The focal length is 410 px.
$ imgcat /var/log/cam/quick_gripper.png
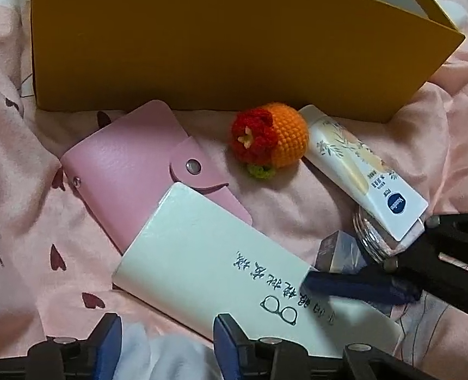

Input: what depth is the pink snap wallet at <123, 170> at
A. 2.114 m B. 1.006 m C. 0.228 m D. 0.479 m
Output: C
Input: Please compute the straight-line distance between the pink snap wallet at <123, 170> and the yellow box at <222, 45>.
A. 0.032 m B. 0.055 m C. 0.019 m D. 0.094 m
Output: D
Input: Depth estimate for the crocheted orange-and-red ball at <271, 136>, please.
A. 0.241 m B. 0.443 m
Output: A
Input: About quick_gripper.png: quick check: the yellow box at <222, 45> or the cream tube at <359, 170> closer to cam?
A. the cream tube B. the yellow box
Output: B
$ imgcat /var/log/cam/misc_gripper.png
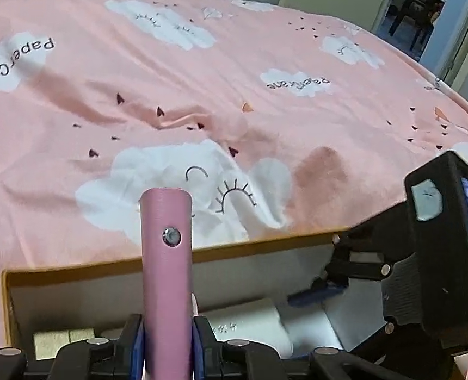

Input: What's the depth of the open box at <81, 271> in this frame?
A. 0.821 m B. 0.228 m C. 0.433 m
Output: B
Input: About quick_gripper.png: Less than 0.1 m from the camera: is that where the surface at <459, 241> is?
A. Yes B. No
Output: B
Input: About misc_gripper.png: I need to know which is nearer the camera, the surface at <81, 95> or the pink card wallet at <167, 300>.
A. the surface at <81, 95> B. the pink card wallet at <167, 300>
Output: B
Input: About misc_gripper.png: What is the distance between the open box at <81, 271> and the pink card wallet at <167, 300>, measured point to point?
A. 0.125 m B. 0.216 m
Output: A
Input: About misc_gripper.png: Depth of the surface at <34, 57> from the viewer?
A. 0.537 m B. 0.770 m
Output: A
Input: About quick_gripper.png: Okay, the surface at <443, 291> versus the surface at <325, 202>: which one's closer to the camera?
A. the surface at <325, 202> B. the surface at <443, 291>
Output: B
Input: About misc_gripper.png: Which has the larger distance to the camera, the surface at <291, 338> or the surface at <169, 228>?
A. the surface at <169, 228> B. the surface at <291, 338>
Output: B
